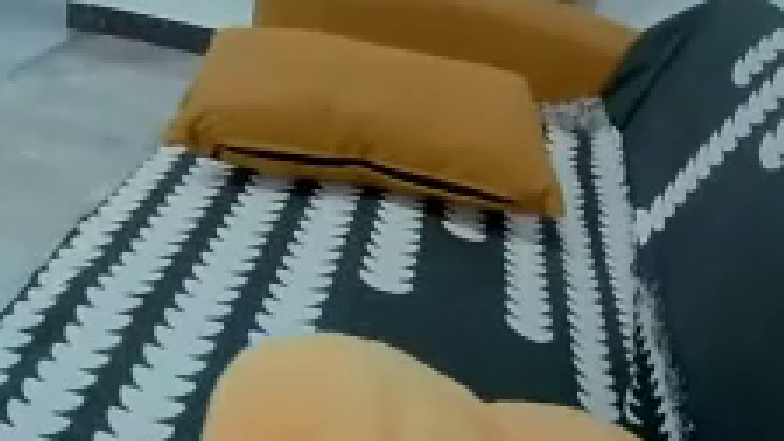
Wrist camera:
Lengthwise, the pillow at (288, 103) comes in at around 32 centimetres.
